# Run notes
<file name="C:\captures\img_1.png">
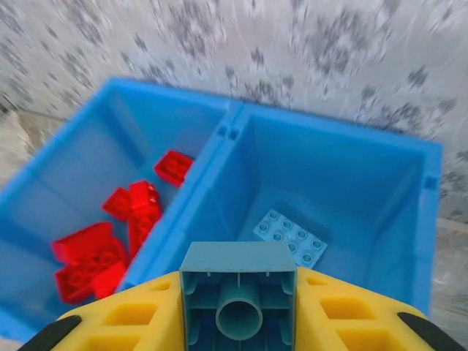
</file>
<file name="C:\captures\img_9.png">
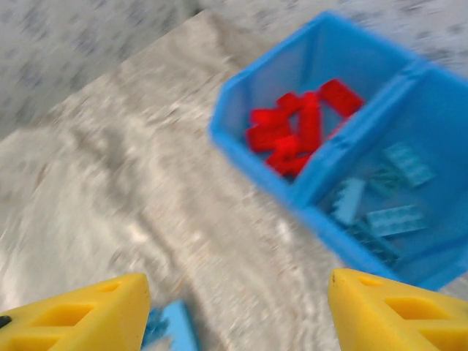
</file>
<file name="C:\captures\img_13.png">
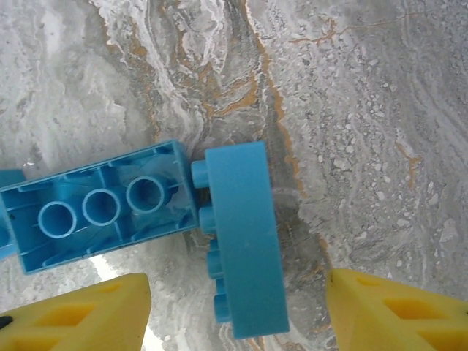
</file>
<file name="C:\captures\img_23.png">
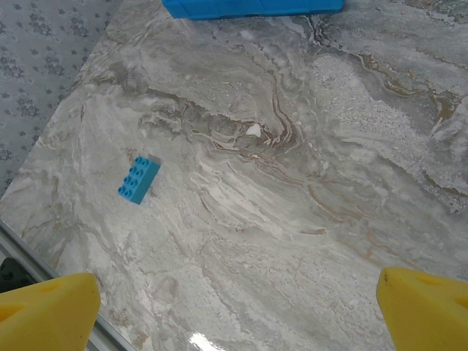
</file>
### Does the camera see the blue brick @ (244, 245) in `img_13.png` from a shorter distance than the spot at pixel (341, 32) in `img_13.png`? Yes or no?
yes

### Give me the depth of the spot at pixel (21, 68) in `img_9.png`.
about 479 millimetres

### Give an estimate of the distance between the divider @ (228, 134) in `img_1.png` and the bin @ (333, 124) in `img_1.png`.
about 82 millimetres

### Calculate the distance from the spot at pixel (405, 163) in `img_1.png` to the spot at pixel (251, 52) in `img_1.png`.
about 145 millimetres

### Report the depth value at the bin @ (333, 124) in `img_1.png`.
about 222 millimetres

